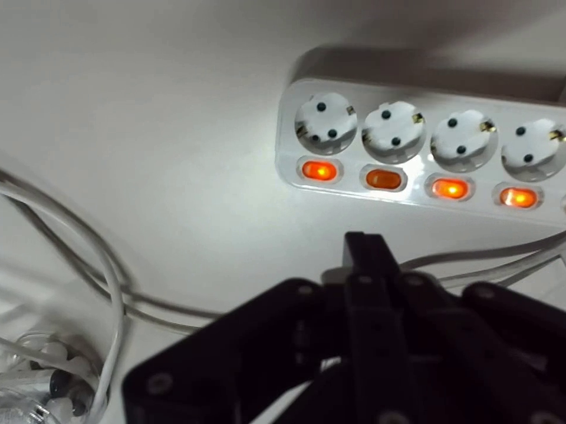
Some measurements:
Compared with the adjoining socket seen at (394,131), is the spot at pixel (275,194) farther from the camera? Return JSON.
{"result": true}
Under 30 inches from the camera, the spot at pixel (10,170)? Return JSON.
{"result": true}
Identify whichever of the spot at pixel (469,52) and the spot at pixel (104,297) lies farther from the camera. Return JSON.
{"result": "spot at pixel (104,297)"}
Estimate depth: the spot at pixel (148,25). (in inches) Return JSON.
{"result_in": 11.5}
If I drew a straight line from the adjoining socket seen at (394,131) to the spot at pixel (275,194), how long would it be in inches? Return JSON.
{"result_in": 4.0}
